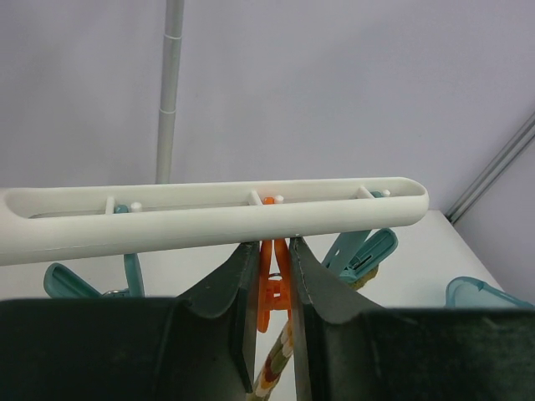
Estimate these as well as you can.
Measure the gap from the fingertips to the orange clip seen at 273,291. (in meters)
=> 0.022 meters
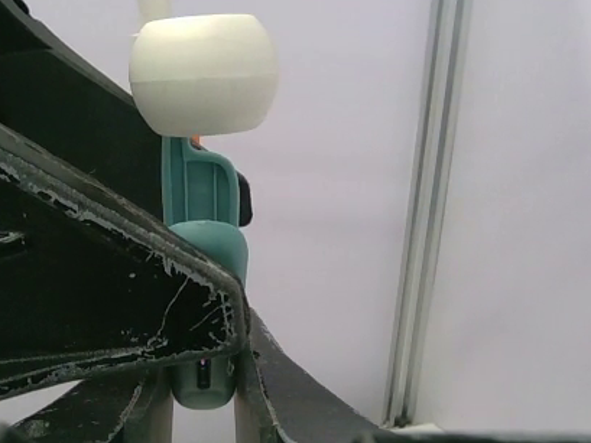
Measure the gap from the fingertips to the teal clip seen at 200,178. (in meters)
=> 0.053 meters
